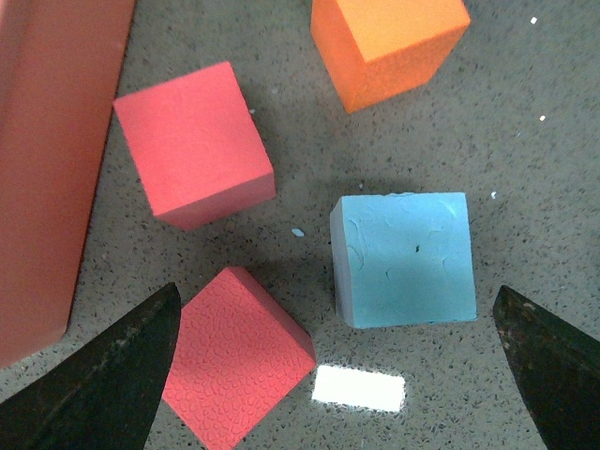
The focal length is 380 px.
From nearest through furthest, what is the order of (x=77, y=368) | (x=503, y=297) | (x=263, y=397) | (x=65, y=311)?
1. (x=77, y=368)
2. (x=503, y=297)
3. (x=263, y=397)
4. (x=65, y=311)

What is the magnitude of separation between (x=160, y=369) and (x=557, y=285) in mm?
241

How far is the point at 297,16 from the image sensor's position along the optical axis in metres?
0.25

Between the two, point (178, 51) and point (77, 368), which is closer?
point (77, 368)

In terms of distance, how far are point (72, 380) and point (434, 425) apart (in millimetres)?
213

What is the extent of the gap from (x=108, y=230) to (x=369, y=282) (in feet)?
0.52

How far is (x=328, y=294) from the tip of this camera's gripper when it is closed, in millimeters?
122

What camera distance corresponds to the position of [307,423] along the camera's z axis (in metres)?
0.21

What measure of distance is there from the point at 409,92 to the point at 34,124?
0.684ft

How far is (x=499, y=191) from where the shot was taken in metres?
0.24

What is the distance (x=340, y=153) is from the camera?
9.22 inches

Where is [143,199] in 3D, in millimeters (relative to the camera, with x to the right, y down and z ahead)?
(-94, -19, 226)

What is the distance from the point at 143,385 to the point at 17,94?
5.38 inches

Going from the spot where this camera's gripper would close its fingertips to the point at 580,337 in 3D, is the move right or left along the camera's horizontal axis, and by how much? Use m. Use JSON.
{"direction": "right", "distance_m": 0.049}

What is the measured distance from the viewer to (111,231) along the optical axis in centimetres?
22.4

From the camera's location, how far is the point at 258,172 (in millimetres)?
170

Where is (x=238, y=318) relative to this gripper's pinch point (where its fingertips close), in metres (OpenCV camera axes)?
(-0.037, 0.020, 0.061)

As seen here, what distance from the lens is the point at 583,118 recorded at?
0.810 feet

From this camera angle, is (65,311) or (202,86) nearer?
(202,86)

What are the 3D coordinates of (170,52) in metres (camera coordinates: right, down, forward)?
(-0.083, -0.115, 0.240)

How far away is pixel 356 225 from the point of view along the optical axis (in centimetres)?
17.0

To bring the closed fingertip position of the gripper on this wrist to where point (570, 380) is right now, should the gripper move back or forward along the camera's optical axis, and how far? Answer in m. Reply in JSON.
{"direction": "back", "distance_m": 0.027}

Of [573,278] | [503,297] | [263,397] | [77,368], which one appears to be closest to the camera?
[77,368]

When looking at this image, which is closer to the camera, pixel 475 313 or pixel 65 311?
pixel 475 313

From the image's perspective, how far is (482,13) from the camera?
25.5 cm

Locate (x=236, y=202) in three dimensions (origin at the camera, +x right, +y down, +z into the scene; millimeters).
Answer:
(-34, -15, 201)

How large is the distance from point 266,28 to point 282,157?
8.8 cm
